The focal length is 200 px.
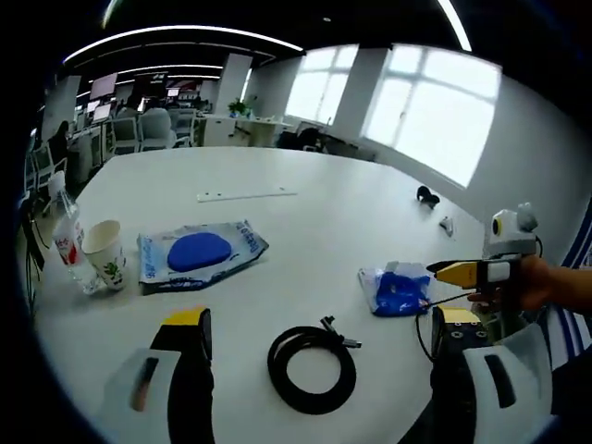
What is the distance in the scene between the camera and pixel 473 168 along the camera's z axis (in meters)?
1.643

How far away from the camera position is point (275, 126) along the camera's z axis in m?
2.951

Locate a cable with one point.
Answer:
(311, 367)

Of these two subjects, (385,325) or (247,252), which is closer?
(385,325)

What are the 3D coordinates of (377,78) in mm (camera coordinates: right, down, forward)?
(949, -2278, 2220)

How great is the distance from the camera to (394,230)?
56.2cm

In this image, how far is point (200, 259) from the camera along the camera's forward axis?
0.849ft

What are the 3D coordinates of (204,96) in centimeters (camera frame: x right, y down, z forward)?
(-336.3, -400.3, 425.0)

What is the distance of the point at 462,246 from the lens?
2.108 ft

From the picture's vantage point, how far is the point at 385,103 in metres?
2.337

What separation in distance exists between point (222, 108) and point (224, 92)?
0.477m

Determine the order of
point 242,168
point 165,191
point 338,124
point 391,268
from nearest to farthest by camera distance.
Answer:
point 391,268 → point 165,191 → point 242,168 → point 338,124

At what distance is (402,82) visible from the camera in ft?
6.615

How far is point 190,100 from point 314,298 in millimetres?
6584

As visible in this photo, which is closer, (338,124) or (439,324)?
(439,324)

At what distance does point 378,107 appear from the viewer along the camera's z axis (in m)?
2.431

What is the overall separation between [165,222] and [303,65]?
4.832 meters

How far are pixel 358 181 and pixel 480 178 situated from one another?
71.81 inches
